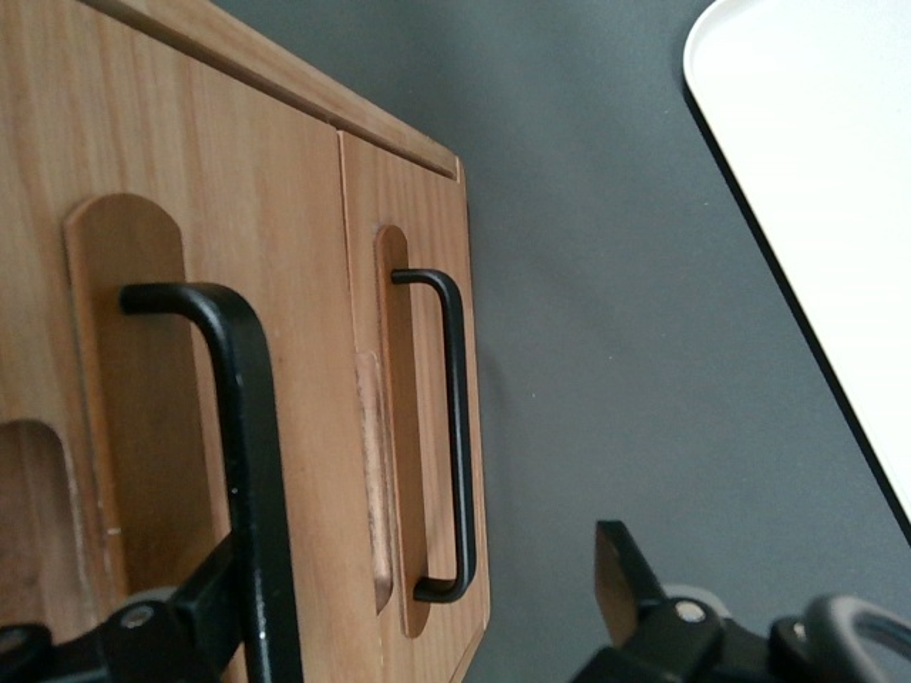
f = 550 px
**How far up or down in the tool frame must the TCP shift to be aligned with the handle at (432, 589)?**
8.9 cm down.

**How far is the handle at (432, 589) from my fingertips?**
Approximately 14.6 cm.

